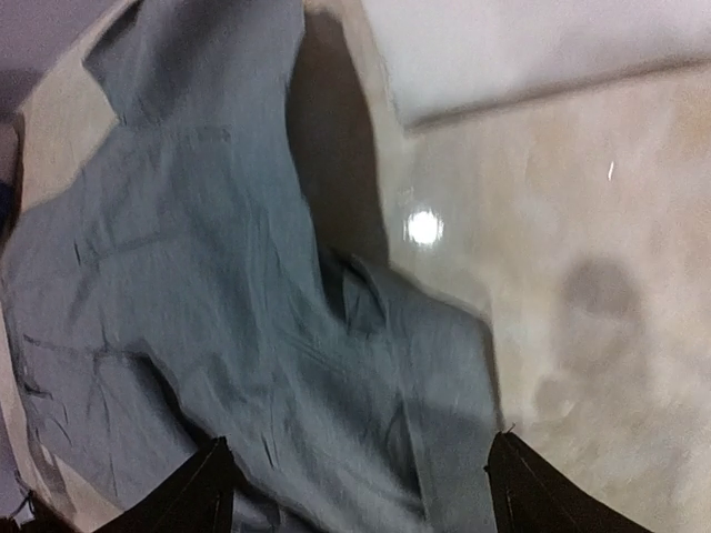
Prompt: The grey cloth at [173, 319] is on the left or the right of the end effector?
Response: Looks like left.

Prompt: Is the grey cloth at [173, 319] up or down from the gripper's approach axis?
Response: Go down.

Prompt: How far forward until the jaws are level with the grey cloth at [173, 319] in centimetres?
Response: Something like 14.5 centimetres.

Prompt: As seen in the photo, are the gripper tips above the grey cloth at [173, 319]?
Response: No.

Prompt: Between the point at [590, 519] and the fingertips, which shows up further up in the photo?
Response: The fingertips are further up in the photo.

